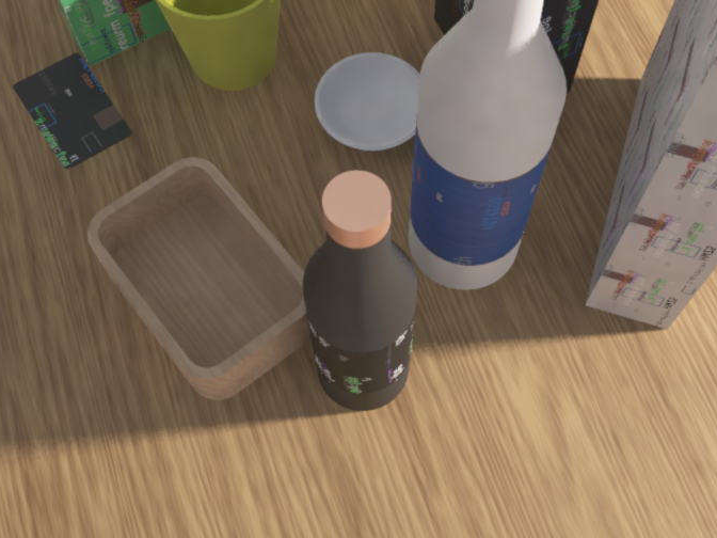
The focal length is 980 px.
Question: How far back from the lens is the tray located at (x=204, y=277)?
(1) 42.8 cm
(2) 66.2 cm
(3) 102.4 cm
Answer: (2)

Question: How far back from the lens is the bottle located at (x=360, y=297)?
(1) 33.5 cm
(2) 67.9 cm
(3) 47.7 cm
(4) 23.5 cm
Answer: (3)

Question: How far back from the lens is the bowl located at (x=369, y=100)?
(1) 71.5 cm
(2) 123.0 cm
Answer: (1)

